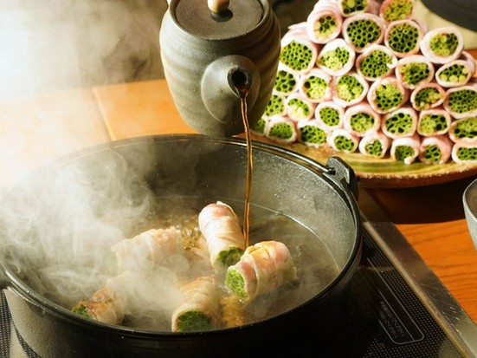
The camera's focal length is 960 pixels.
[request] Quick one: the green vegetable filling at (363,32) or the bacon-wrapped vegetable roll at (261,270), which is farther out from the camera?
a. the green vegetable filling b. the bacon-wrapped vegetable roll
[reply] a. the green vegetable filling
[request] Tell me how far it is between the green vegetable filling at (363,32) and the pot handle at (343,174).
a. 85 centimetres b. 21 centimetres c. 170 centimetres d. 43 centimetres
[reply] b. 21 centimetres
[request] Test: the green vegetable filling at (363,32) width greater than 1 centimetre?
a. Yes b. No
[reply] a. Yes
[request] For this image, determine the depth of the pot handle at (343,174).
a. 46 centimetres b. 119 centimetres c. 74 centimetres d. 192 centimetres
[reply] c. 74 centimetres
